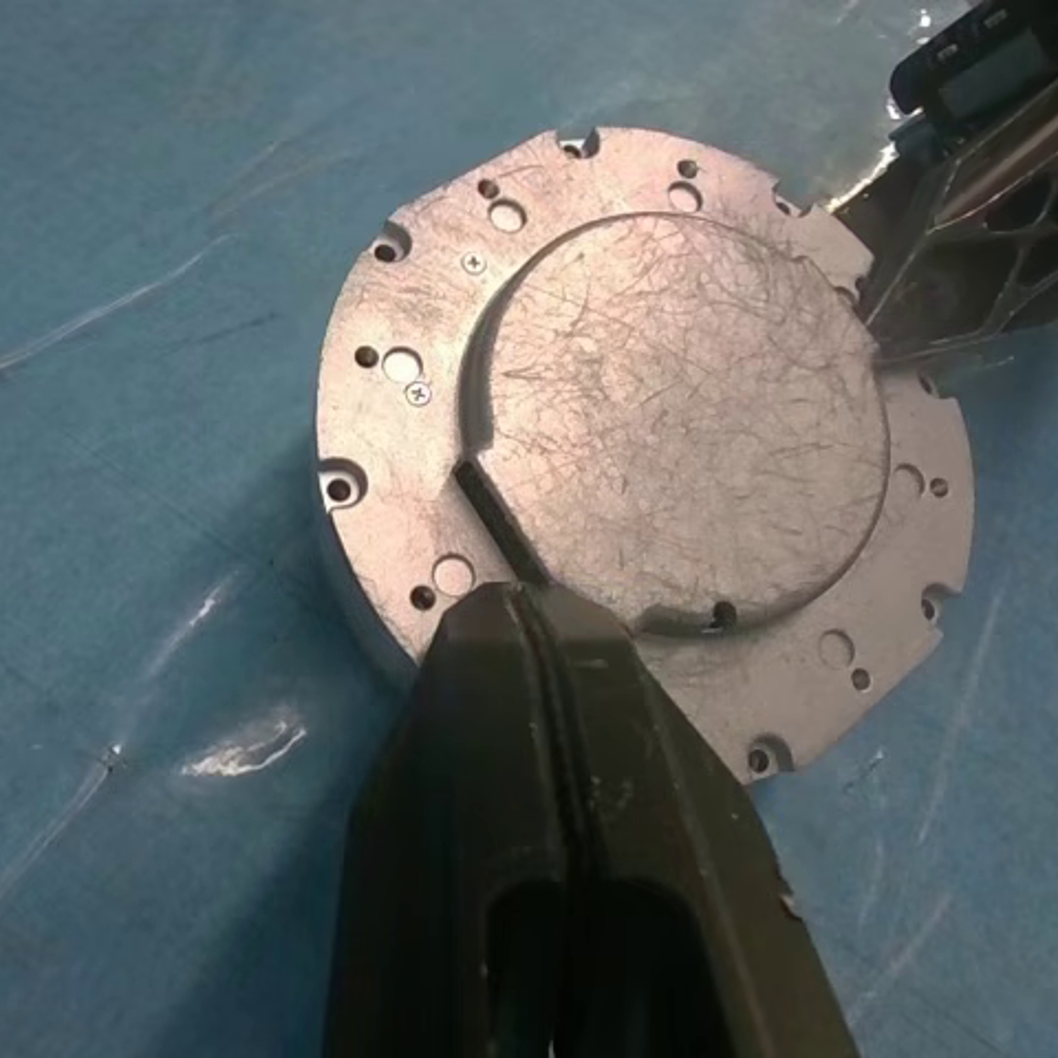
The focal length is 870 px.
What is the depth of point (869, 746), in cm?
14.1
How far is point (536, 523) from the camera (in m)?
0.10
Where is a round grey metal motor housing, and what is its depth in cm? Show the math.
Position in the image: (602, 380)
Endpoints: (326, 341), (970, 537)
Size in pixels = sqrt((970 - 326)^2 + (537 - 341)^2) = 673 px
True size ≈ 9.3 cm
Distance from the camera = focal length * true size / size in pixels = 870 * 9.3 / 673 = 12.0 cm
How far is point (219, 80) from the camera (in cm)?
20.3
